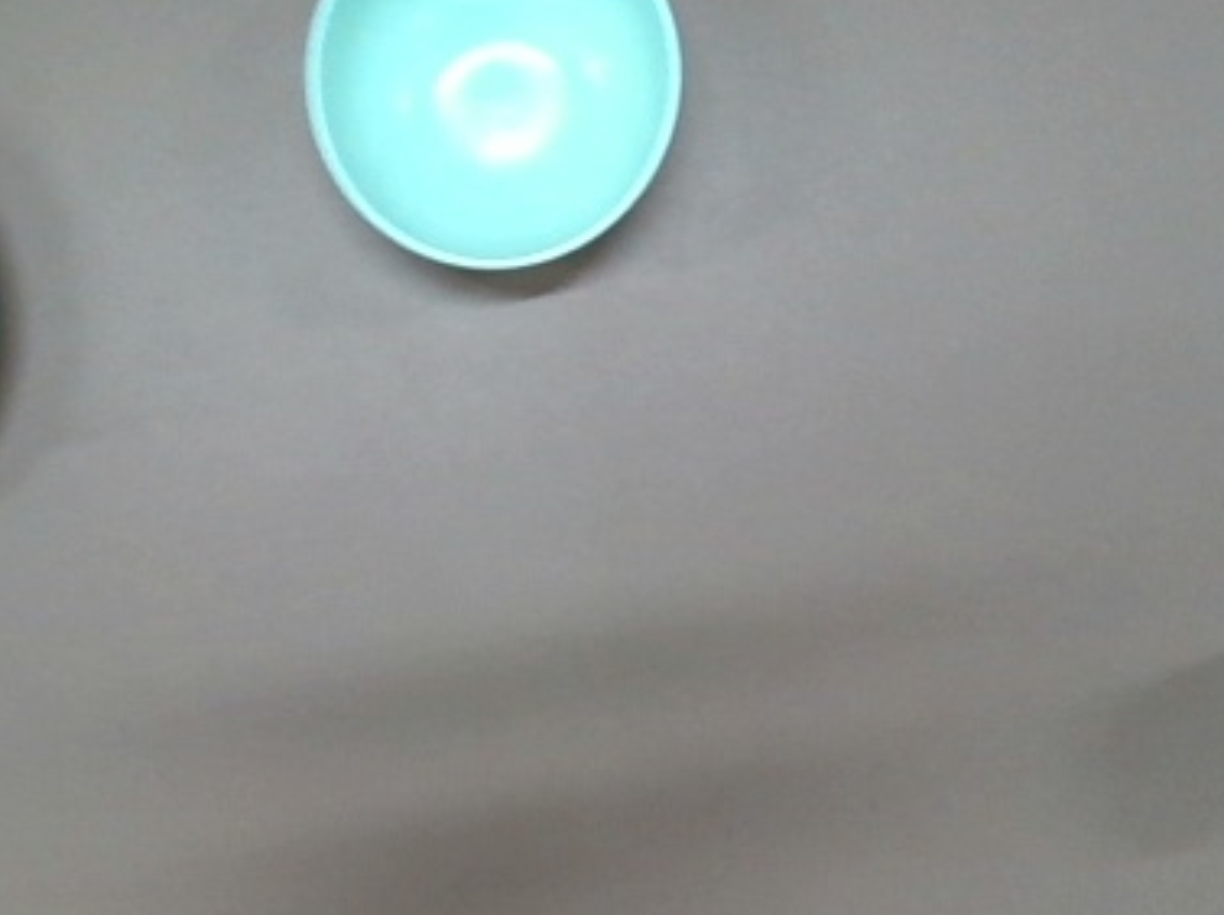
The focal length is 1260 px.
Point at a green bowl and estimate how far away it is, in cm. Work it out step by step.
Pixel: (491, 43)
Opposite edges: (306, 74), (680, 74)
Size in the image = 680 - 306 = 374 px
Real size ~ 13.8 cm
Distance = focal length * real size / size in the image = 1260 * 13.8 / 374 = 46.5 cm
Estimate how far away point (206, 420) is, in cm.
52.7
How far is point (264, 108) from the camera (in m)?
0.505
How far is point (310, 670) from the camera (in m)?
0.546
